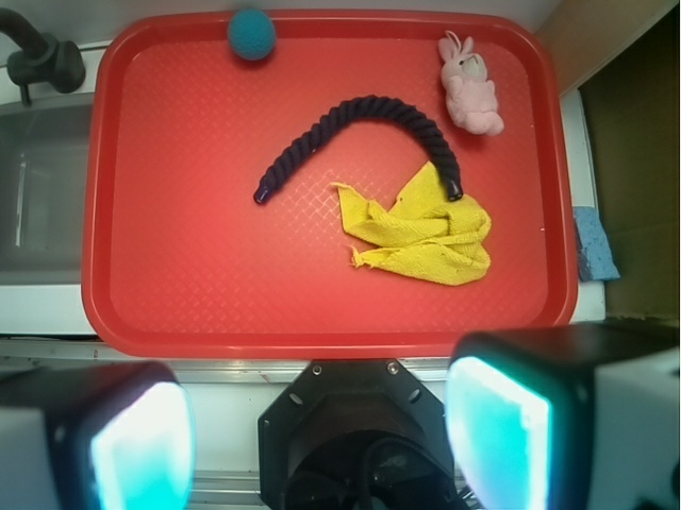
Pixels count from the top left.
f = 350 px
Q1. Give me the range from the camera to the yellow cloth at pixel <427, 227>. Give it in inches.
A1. Its depth is about 10.8 in.

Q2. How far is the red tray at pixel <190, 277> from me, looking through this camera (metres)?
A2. The depth is 0.296 m.

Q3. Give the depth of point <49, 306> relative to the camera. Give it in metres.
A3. Depth: 0.295 m.

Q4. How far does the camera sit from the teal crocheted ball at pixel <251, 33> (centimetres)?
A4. The depth is 28.6 cm.

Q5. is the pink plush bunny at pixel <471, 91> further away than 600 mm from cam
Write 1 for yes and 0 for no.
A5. 0

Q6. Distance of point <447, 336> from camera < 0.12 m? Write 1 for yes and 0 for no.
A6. 0

